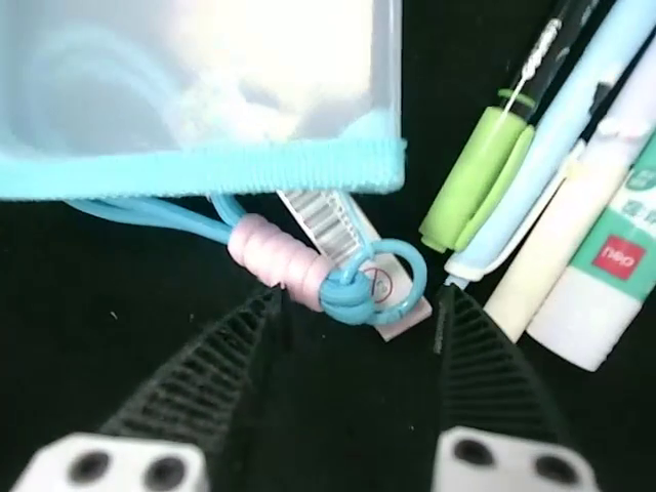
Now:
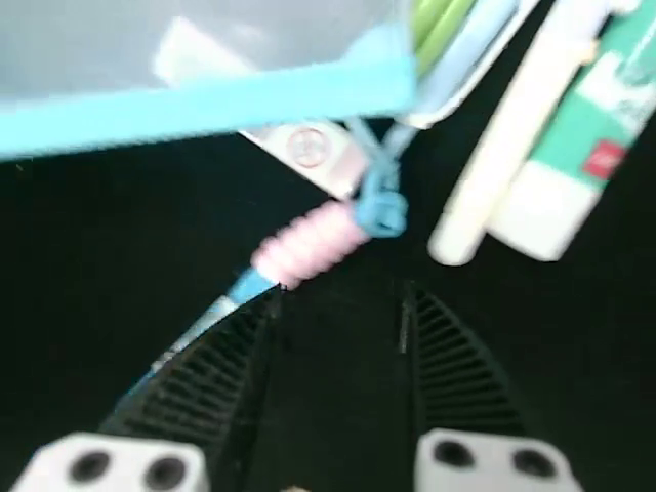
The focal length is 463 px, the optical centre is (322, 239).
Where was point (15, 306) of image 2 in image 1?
hidden
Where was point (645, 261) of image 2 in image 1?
out of view
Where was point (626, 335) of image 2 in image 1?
out of view
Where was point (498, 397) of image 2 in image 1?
on the gripper
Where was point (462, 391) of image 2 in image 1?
on the gripper
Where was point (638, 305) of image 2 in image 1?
out of view
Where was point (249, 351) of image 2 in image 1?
on the gripper
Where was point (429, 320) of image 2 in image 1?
on the gripper
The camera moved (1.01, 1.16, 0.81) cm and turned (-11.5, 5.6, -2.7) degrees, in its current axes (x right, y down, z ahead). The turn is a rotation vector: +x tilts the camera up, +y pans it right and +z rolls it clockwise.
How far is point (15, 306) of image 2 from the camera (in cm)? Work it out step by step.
In image 1: hidden, so can't triangulate
Depth by eye ≈ 15.9 cm
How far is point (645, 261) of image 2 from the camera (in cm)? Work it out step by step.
In image 1: out of view, so can't triangulate
Depth by eye ≈ 13.8 cm
